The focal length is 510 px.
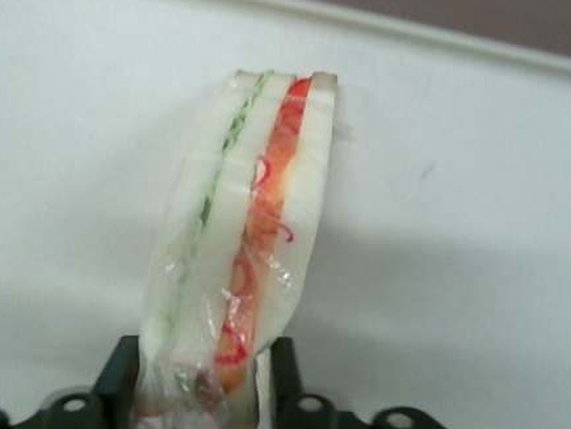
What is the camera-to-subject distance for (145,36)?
221 mm

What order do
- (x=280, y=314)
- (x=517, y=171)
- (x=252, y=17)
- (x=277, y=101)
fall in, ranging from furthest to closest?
(x=517, y=171), (x=252, y=17), (x=277, y=101), (x=280, y=314)

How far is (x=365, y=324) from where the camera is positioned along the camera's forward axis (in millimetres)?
251

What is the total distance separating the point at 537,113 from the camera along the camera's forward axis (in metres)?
0.242

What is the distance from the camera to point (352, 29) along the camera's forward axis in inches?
9.01

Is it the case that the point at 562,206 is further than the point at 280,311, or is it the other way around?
the point at 562,206

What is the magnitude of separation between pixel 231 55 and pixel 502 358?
195 millimetres

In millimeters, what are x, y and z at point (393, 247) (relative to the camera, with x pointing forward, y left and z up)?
(246, -50, -15)

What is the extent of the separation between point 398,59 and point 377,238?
0.083m

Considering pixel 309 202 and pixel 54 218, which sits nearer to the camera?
pixel 309 202

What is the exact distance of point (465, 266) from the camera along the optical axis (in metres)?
0.250

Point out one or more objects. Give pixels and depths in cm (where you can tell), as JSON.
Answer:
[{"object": "clear-wrapped sandwich", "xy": [243, 230]}, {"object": "tray", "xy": [21, 138], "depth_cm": 22.2}]

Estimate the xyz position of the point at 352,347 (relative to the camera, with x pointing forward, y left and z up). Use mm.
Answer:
(252, -32, -64)

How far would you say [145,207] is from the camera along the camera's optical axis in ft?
0.762

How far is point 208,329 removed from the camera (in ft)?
0.456

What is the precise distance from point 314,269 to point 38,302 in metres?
0.132

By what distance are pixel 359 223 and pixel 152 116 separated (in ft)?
0.353

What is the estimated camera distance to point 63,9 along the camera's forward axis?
0.216m
